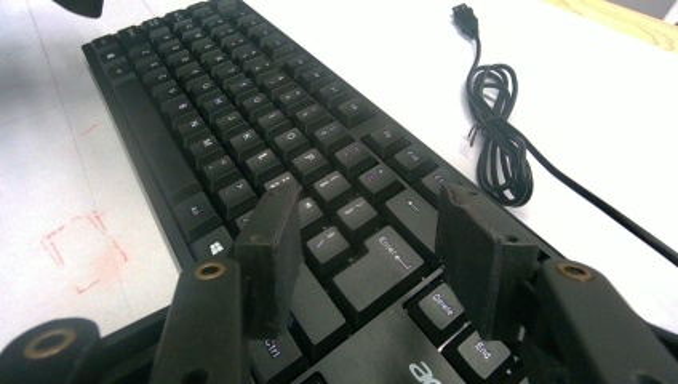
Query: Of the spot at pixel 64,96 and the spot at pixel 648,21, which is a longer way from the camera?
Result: the spot at pixel 648,21
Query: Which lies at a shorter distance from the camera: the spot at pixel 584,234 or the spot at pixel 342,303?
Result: the spot at pixel 342,303
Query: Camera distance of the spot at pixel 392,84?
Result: 24.4 cm
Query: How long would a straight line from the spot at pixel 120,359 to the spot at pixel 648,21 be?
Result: 47.6 cm
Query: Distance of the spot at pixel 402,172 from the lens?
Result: 16.6 cm
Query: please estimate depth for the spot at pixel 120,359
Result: 5.8 cm
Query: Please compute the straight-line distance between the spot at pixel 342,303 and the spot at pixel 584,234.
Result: 12.4 cm
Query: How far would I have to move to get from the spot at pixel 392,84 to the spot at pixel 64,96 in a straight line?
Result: 23.2 cm
